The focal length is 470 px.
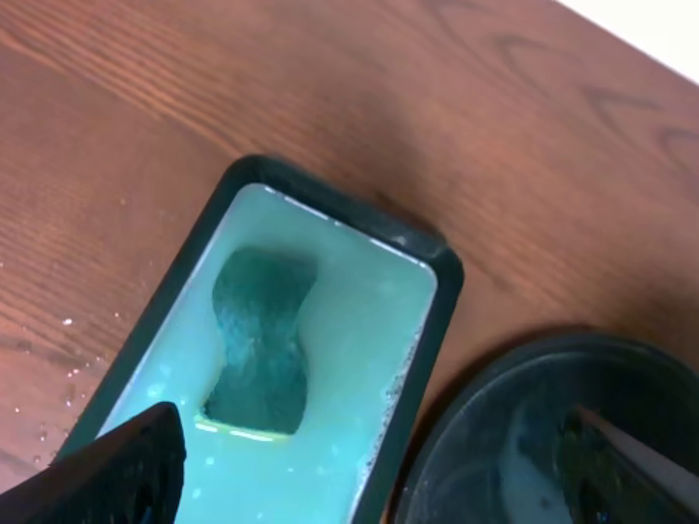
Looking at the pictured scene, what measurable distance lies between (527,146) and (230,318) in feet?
1.037

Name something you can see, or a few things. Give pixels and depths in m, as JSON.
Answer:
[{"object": "green tray", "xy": [444, 283], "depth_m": 0.375}, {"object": "sponge", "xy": [257, 341], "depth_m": 0.316}]

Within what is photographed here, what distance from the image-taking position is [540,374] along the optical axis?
378 mm

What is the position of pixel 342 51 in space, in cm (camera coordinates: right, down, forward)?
(-0.5, -19.0, 42.6)

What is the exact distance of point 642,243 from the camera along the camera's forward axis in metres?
0.444

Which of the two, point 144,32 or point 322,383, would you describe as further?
point 144,32

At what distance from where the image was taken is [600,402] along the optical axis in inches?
15.11

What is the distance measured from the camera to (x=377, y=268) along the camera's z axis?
370 mm

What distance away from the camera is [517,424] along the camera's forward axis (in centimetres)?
36.2

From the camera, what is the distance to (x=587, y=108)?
0.474m

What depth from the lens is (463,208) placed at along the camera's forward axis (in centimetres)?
41.0

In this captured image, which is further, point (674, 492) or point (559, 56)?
point (559, 56)

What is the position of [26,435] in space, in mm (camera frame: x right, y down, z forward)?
(-198, 107, 297)

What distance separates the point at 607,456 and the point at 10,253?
366mm

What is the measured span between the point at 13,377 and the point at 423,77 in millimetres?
395

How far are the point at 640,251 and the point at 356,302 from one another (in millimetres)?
289

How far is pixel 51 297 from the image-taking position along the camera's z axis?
320 millimetres
